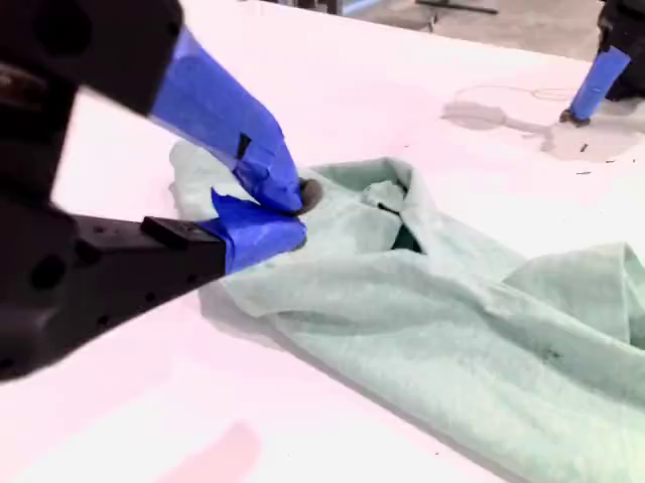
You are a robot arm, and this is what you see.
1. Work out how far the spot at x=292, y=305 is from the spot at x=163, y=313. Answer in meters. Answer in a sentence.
A straight line from the spot at x=292, y=305 to the spot at x=163, y=313 would be 0.099 m long.
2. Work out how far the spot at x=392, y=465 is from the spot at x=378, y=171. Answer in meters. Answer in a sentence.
A straight line from the spot at x=392, y=465 to the spot at x=378, y=171 would be 0.250 m long.
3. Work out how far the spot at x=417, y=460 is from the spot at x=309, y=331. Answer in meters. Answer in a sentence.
A straight line from the spot at x=417, y=460 to the spot at x=309, y=331 would be 0.090 m long.
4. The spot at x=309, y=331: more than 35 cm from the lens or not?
no
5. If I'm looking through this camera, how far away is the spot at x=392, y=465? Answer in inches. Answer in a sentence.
The distance between the lens and the spot at x=392, y=465 is 8.3 in.
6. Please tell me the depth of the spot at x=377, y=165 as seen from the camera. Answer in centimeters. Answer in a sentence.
In this image, the depth of the spot at x=377, y=165 is roughly 38.1 cm.
